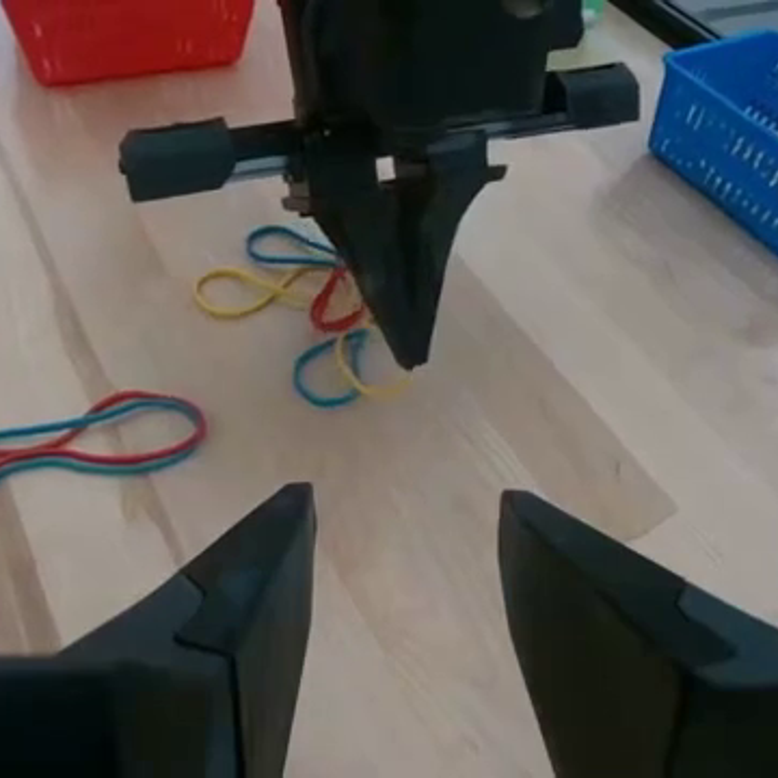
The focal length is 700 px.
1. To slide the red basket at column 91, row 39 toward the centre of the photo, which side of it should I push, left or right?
Left
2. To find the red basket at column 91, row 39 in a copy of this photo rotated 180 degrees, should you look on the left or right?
Right
